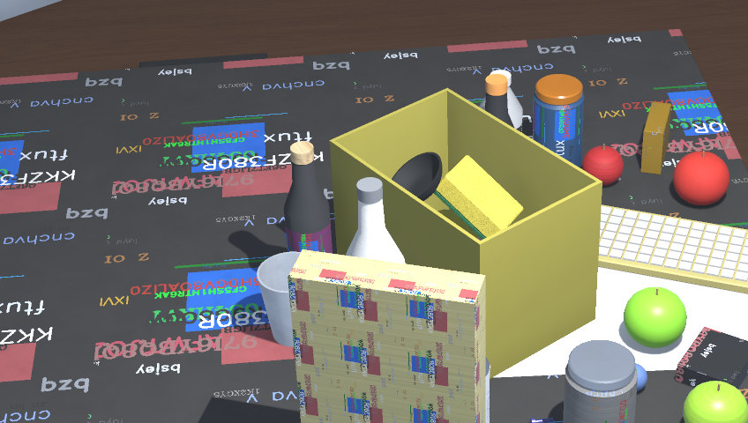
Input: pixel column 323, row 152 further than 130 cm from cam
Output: Yes.
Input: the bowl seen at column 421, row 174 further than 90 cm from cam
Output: Yes.
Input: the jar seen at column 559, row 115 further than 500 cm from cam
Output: No.
